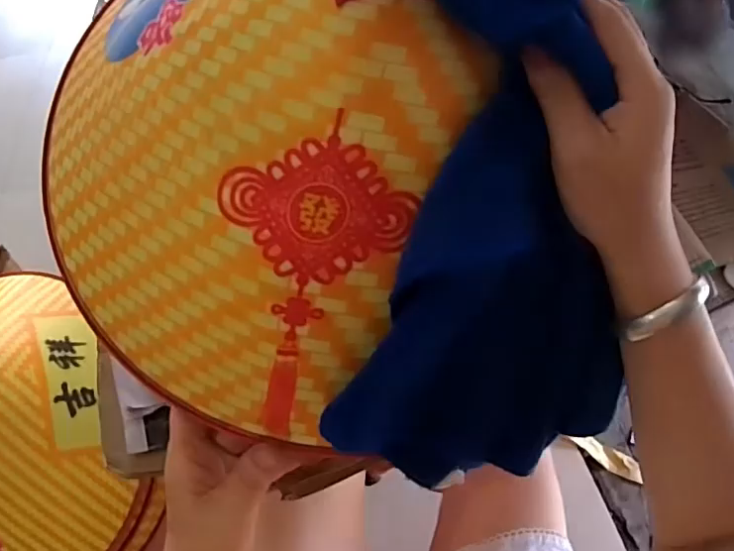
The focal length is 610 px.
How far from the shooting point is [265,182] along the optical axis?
26.5cm

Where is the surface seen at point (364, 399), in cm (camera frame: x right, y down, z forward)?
(-0.1, 5.9, 28.5)

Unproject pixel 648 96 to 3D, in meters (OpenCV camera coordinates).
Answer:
(0.123, -0.078, 0.236)

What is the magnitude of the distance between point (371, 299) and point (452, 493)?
19.97 inches

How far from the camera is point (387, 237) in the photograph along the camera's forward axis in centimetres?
27.4

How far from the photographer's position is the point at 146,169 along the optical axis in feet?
0.957

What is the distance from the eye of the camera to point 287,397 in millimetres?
311

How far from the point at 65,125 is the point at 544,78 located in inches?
11.24

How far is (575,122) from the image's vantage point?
245 mm

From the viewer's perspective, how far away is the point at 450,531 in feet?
2.214

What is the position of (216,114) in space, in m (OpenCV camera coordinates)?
(-0.069, -0.074, 0.266)

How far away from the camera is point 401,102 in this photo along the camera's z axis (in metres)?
0.250

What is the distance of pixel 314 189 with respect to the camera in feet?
0.867

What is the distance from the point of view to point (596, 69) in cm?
23.8
